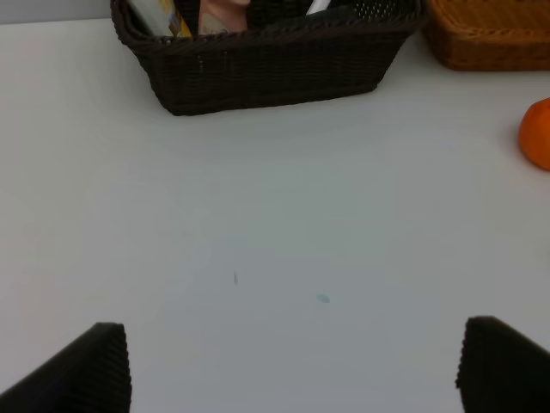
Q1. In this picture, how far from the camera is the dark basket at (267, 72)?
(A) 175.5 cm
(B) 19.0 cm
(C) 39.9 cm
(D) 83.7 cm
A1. (C)

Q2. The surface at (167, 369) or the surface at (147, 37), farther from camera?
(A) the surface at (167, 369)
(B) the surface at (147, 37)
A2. (B)

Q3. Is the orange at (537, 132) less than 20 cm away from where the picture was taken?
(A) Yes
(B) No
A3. (B)

